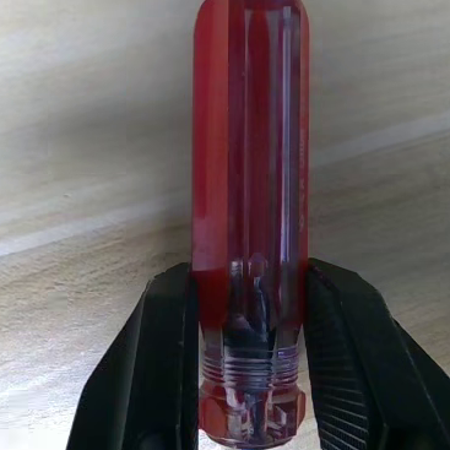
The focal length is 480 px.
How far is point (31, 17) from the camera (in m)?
0.108
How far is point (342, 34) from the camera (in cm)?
11.1
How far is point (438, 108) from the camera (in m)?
0.115
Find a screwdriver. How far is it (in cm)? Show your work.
Pixel: (249, 232)
Edge pixels: (193, 254), (307, 254)
Span in the image = 307 − 193 = 114 px
True span ≈ 2.2 cm
Distance = focal length × true span / span in the image = 480 × 2.2 / 114 = 9.3 cm
